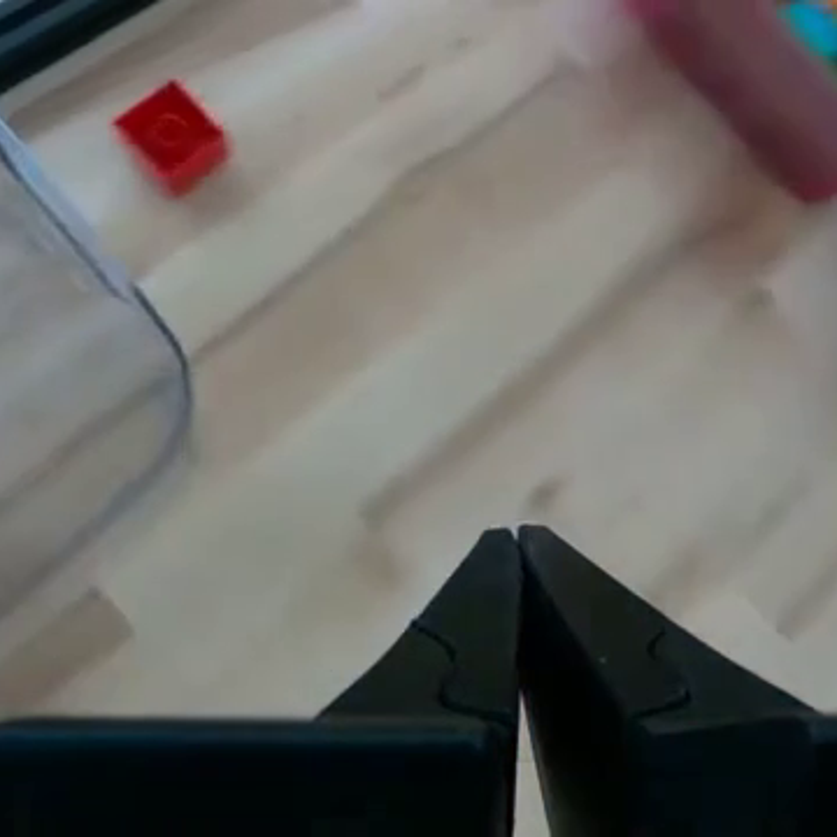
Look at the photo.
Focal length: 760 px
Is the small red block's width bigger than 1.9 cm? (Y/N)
Y.
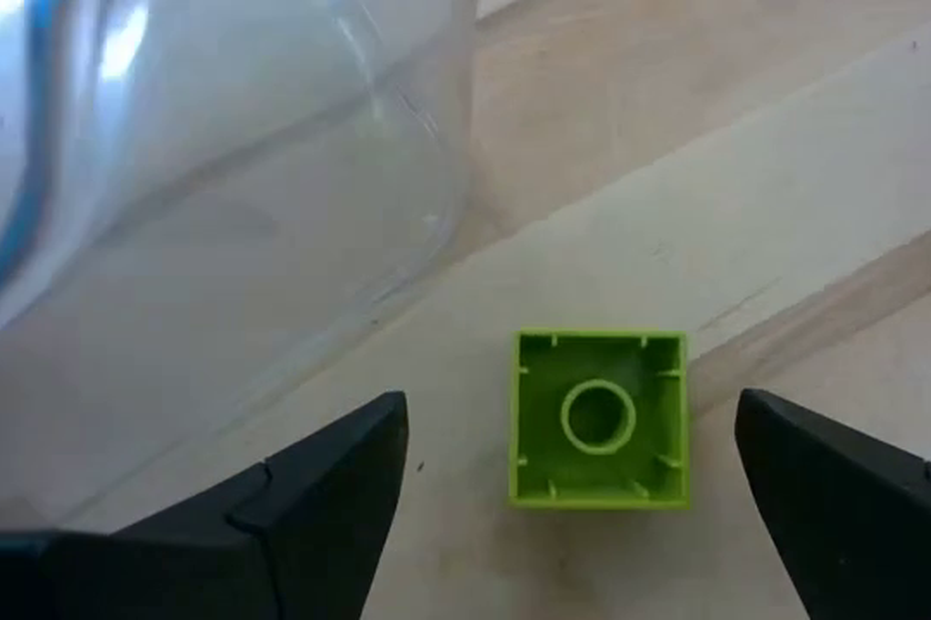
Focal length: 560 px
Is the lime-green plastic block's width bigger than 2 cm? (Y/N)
Y.
